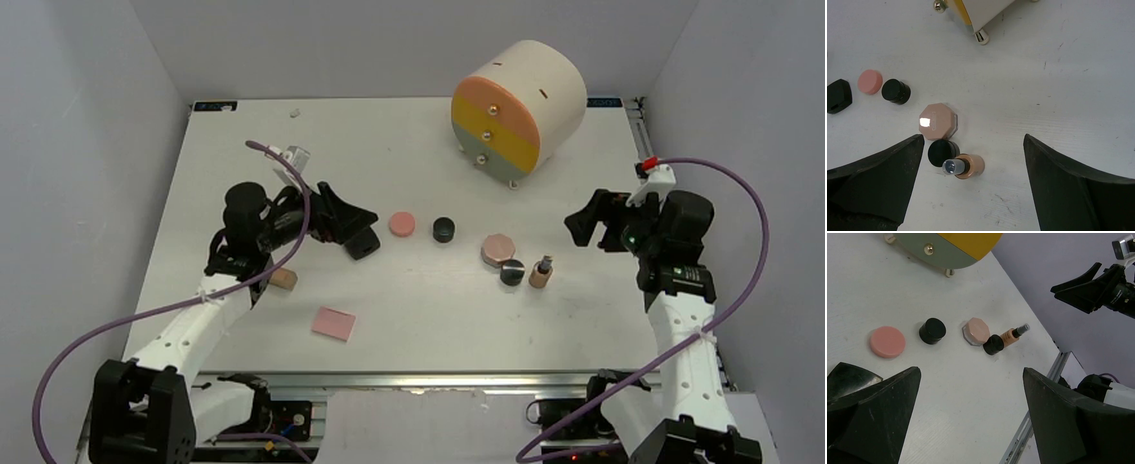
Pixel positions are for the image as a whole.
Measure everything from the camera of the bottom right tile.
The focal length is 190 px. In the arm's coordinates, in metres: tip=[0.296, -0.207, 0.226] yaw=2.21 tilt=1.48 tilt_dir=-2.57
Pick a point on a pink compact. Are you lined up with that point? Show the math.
Pink compact: at (887, 342)
Where the gripper would land if lowered straight down: (891, 419)
Error right in the picture ≈ -0.042 m
Error up in the picture ≈ 0.116 m
Picture right, in the arm's axes = (cos(yaw), sin(yaw)) = (cos(2.21), sin(2.21)) = (-0.597, 0.803)
Picture up, in the arm's axes = (-sin(yaw), cos(yaw)) = (-0.803, -0.597)
Move = error right · picture right + error up · picture up = -0.042 · (-0.597, 0.803) + 0.116 · (-0.803, -0.597) = (-0.068, -0.103) m
New position = tip + move = (0.296, -0.207) + (-0.068, -0.103) = (0.228, -0.310) m
Length of the move = √((-0.068)² + (-0.103)²) = 0.123 m
Lined up (within 0.02 m)? 0.123 ≥ 0.02, so no
